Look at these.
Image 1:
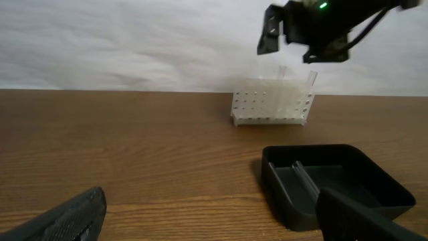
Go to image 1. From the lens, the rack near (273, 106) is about 49.0 cm away.
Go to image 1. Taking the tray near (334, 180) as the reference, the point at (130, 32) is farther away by 17.6 cm.
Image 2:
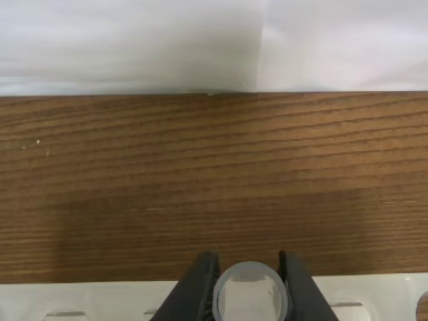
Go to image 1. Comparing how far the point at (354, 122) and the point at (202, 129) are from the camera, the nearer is the point at (202, 129).
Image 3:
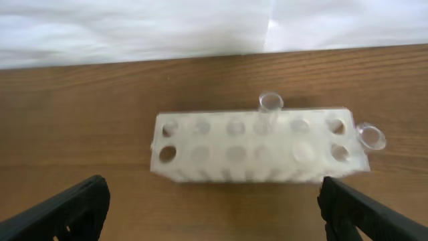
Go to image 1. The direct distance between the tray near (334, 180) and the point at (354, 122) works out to 28.1 cm.
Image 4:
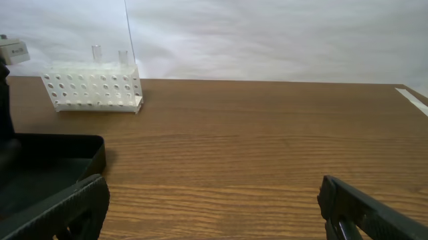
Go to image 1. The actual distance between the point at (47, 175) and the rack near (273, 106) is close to 44.0 cm.
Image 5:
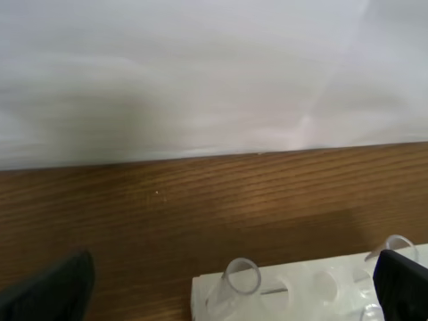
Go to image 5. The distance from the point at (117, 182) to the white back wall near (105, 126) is 6.0 cm.
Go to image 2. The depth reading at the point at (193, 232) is 21.9 cm.
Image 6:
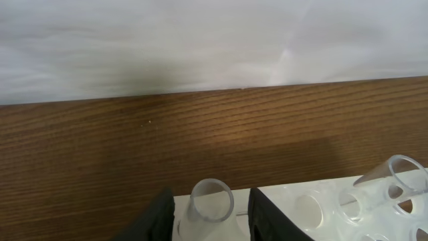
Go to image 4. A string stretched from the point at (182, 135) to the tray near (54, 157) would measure 20.5 cm.
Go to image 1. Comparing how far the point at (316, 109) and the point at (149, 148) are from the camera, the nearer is the point at (149, 148).
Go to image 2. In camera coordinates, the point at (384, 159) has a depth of 23.4 cm.
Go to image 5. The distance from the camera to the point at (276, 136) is 30.6 cm.
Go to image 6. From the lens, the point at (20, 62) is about 20.2 cm away.
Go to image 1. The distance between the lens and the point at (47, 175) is 32.5 cm.
